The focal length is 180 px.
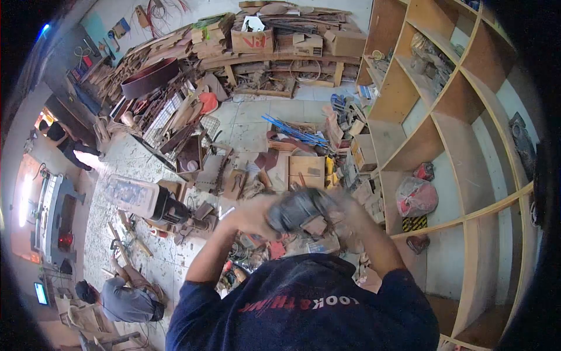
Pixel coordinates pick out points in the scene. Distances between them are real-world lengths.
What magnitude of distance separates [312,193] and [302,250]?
3.828ft

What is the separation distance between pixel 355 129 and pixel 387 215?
0.692 metres

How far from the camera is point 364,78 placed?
1.044 m

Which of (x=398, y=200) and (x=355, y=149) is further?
(x=355, y=149)

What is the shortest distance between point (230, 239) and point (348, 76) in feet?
8.271

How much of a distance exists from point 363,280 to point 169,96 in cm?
146.9

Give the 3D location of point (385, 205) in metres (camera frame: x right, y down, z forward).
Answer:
(0.615, 0.124, 0.845)

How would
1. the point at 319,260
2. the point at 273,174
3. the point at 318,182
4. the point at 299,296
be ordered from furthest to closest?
the point at 273,174, the point at 318,182, the point at 319,260, the point at 299,296

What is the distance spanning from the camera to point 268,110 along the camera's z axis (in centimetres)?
185.8

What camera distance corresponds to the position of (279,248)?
54.02 inches

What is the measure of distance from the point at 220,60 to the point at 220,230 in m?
2.068

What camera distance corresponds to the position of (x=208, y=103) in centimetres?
103.6

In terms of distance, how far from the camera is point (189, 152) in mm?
1183

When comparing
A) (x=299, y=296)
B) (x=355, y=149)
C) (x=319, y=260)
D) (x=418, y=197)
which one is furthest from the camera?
(x=355, y=149)

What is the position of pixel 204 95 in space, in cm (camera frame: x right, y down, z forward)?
(-47.3, -59.9, 104.7)

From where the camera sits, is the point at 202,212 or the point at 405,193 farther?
the point at 202,212

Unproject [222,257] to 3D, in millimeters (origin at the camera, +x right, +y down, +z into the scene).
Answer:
(-117, 167, 371)

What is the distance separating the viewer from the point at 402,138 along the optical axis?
0.976 m

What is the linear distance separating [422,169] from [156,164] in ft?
8.165

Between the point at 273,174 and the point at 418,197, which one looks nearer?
the point at 418,197

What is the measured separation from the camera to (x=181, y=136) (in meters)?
1.003

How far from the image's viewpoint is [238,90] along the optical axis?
204.0 cm

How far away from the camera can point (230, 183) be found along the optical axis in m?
1.562
